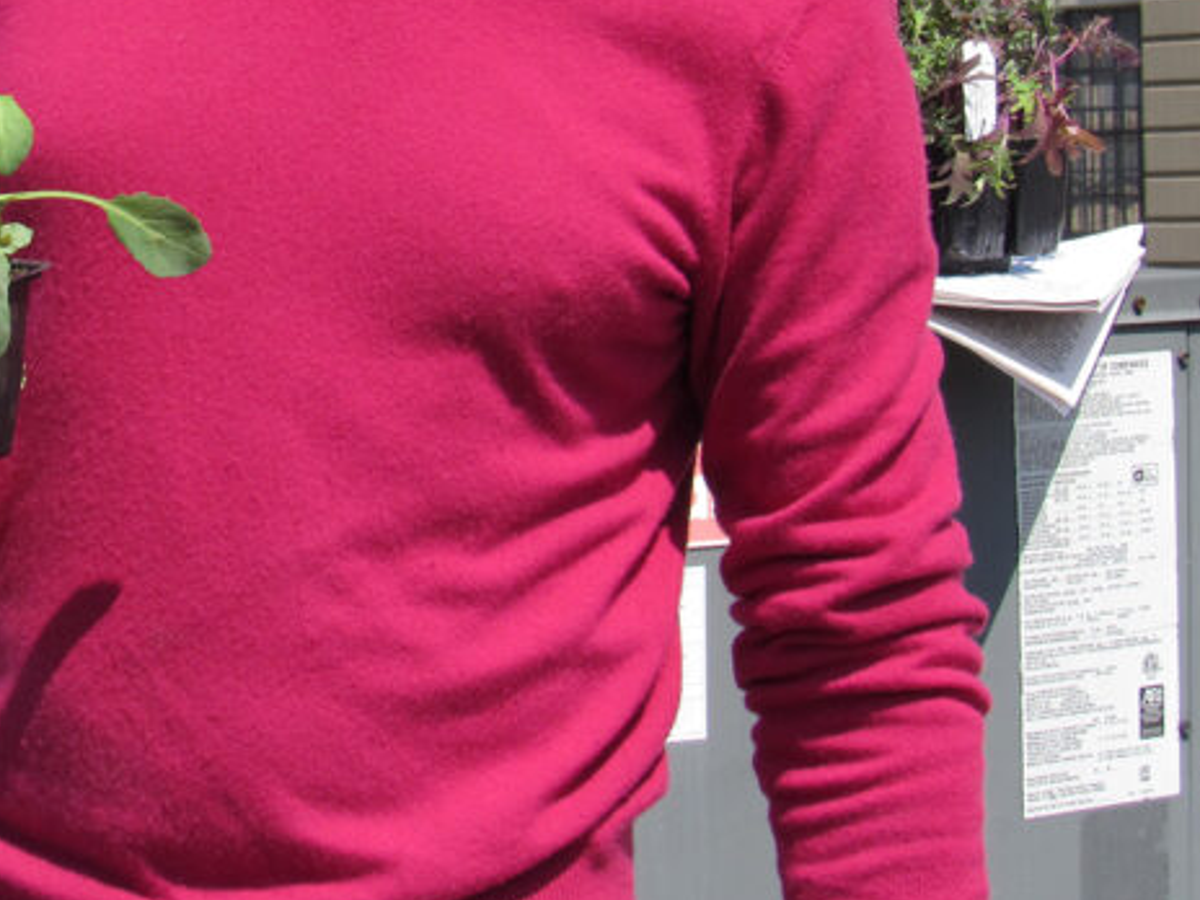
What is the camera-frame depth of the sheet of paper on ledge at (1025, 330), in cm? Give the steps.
Edge pixels: (933, 289), (1129, 289)
True size parallel to the image plane ≈ 24.6 cm
Apparent size = 1129 - 933 = 196 px
Focal length ≈ 2420 px
Depth = focal length × true size / apparent size = 2420 × 24.6 / 196 = 303.7 cm
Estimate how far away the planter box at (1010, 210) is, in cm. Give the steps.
Edge pixels: (936, 245), (1069, 193)
True size parallel to the image plane ≈ 18.4 cm
Apparent size = √((1069 - 936)² + (245 - 193)²) = 143 px
Depth = focal length × true size / apparent size = 2420 × 18.4 / 143 = 311.4 cm
